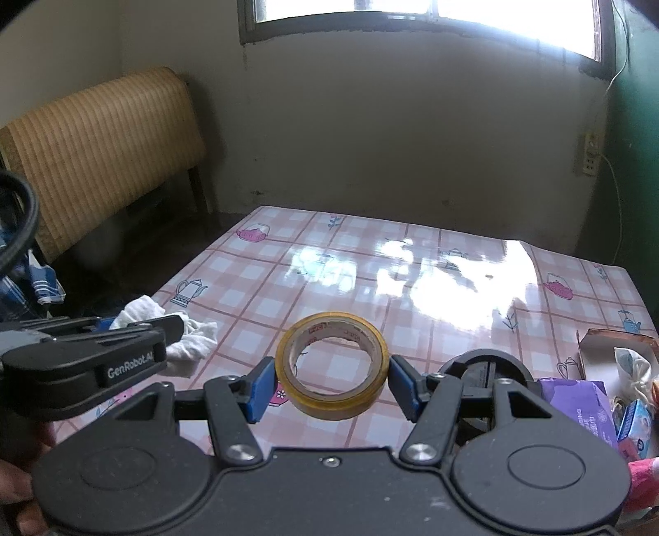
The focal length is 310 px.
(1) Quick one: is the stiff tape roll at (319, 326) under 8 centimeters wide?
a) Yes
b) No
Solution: a
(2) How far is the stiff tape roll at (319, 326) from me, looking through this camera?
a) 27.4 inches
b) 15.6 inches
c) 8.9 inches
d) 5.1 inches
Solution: d
